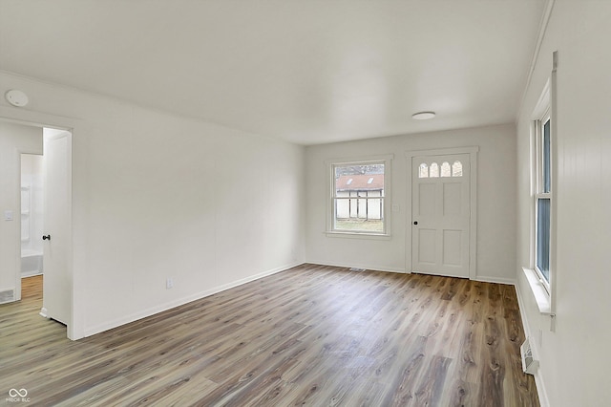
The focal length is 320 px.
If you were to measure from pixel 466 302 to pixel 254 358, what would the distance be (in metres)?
2.99

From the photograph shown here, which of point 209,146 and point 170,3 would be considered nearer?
point 170,3

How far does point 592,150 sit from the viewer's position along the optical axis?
117 cm

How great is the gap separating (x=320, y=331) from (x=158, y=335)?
5.56ft

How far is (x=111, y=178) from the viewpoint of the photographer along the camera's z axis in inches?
141

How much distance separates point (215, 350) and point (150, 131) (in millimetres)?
2690

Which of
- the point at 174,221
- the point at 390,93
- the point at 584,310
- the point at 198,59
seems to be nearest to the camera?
the point at 584,310

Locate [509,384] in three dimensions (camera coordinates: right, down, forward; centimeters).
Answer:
(152, 135, 239)

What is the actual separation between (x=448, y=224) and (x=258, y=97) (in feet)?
12.9

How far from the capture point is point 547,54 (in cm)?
206

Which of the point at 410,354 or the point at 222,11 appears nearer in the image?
the point at 222,11

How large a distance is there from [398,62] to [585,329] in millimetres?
2284

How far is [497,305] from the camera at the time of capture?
415cm

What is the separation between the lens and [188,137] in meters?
4.45

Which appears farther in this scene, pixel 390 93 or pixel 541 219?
pixel 390 93

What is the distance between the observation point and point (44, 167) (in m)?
3.86

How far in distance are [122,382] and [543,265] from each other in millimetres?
3493

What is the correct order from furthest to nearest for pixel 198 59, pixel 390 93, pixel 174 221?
pixel 174 221 → pixel 390 93 → pixel 198 59

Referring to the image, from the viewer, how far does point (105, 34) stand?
7.36ft

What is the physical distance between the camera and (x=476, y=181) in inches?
212

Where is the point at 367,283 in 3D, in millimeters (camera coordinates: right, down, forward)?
(1016, 1315, 5301)

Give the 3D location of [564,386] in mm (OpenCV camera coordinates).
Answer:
(1254, 884, 1554)

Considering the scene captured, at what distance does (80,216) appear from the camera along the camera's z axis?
10.9 feet
